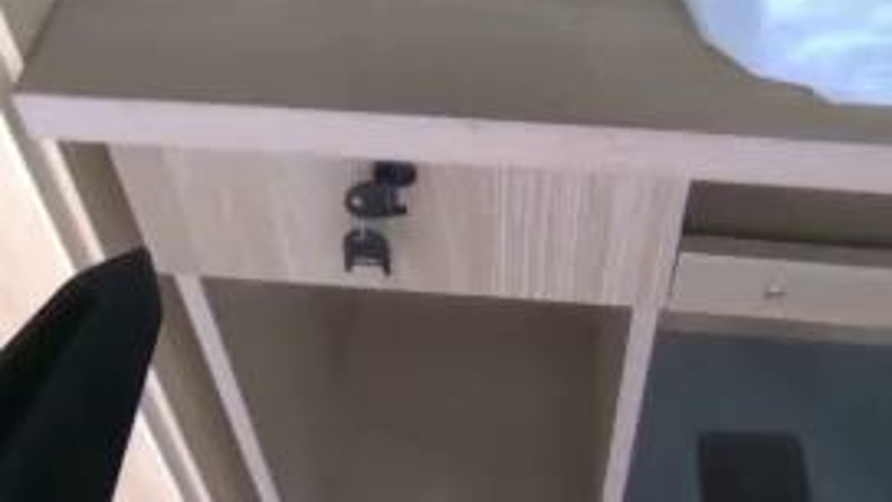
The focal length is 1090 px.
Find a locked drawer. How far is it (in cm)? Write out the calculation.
Location: (250, 218)
Opposite edges: (135, 212), (672, 243)
Apparent size = √((672 − 135)² + (243 − 212)²) = 538 px
Physical size ≈ 28.5 cm
Depth = focal length × physical size ÷ apparent size = 1090 × 28.5 ÷ 538 = 57.7 cm
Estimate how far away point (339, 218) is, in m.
0.563
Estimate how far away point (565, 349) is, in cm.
109.7
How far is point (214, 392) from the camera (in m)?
0.790
